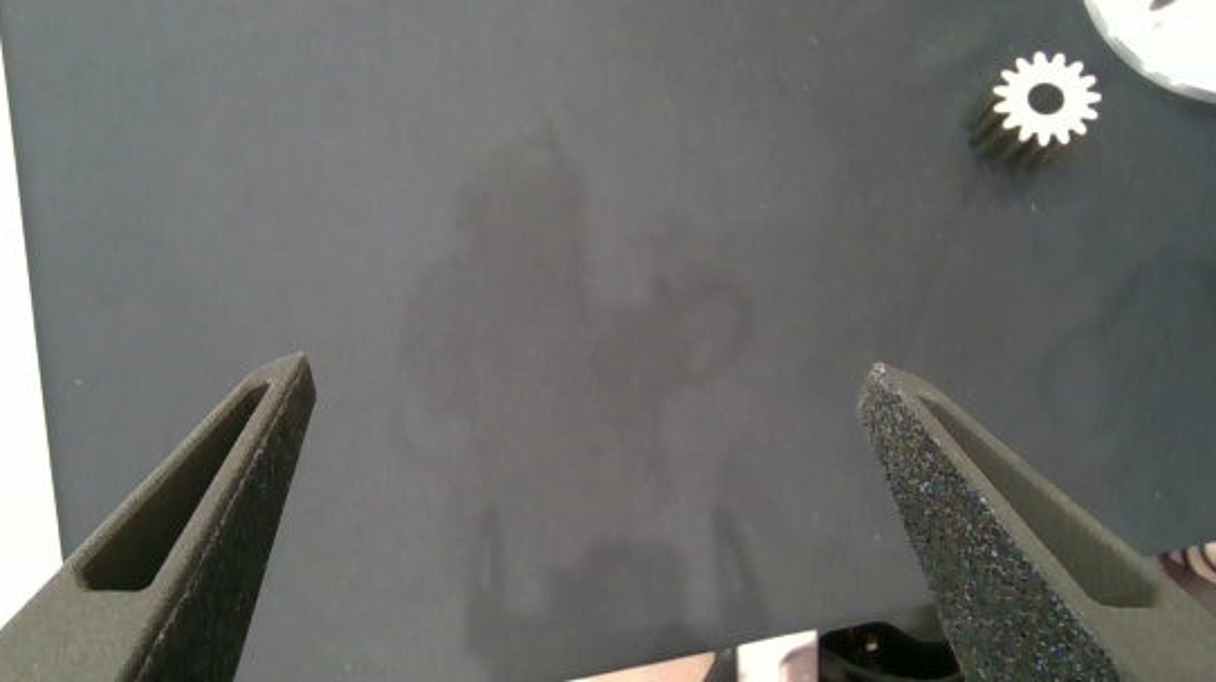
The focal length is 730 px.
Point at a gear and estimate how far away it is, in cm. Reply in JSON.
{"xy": [1037, 111], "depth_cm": 31.5}
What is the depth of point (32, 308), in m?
0.372
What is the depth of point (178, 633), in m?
0.074
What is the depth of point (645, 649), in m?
0.320
